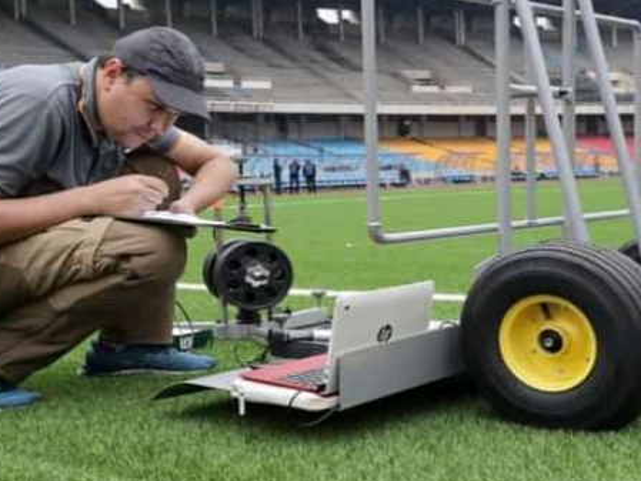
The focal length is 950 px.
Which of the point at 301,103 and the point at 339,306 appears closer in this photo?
the point at 339,306

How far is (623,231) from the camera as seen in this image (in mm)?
9125

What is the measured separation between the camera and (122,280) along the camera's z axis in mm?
2744

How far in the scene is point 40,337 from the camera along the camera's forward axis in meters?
2.85

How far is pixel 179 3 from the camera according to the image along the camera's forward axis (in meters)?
46.1

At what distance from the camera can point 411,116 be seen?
142ft

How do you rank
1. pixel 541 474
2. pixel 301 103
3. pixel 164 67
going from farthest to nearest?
1. pixel 301 103
2. pixel 164 67
3. pixel 541 474

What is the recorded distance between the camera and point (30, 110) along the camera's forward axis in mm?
2643

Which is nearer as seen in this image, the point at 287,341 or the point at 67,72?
the point at 67,72

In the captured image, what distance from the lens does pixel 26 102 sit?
104 inches

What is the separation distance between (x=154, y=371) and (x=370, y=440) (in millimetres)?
1246

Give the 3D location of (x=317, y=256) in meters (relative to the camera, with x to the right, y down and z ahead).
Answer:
(-0.02, 0.14, 8.18)

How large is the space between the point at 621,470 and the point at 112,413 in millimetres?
1422

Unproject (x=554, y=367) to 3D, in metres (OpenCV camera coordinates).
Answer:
(0.59, 0.32, 2.38)

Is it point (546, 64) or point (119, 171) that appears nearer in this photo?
point (546, 64)

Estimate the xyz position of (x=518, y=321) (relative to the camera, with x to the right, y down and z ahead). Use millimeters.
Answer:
(505, 207, 2403)

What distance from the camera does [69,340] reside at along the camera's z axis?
2.86 metres

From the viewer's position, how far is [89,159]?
293 centimetres

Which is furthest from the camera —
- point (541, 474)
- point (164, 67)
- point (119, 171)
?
point (119, 171)

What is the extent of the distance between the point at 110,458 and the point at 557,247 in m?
1.18

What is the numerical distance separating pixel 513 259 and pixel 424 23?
5079 cm

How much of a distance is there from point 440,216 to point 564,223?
11.6 metres

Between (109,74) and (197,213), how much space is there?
26.2 inches
